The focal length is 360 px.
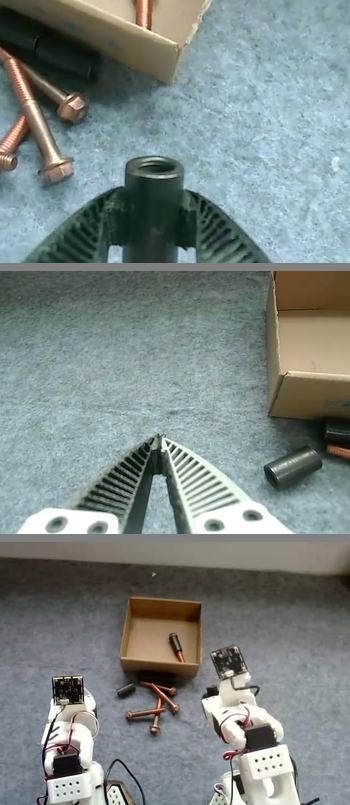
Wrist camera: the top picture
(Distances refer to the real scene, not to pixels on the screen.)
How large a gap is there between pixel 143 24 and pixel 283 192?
0.13 meters

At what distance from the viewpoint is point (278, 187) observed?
0.22 metres

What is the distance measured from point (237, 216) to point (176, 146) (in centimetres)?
5.4

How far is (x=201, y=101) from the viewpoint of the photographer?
22.8 cm

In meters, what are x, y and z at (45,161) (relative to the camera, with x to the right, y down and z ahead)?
(-0.071, 0.017, 0.201)

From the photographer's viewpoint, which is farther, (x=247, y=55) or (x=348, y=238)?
(x=247, y=55)

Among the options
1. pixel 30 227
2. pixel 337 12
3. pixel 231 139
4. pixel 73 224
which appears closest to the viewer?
pixel 73 224

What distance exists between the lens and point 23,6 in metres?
0.21

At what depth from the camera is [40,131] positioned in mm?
203

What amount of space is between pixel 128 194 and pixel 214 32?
0.16 m

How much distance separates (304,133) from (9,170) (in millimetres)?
173

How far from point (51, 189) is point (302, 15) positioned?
0.643ft

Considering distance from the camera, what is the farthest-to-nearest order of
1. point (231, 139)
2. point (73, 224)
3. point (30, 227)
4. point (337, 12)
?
point (337, 12) > point (231, 139) > point (30, 227) > point (73, 224)

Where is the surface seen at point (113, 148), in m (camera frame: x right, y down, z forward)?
(-0.036, 0.010, 0.217)

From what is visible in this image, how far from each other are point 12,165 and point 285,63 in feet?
0.58

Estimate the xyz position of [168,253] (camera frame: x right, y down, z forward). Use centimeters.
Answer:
(-0.2, 3.7, 11.2)

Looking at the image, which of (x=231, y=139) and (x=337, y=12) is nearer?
(x=231, y=139)

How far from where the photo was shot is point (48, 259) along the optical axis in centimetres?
8.5

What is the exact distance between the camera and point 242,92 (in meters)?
0.23

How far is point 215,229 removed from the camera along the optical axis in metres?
0.10

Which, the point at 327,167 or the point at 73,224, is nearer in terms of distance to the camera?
the point at 73,224

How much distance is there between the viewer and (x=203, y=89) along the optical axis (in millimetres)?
230

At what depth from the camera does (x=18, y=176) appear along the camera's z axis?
210 mm
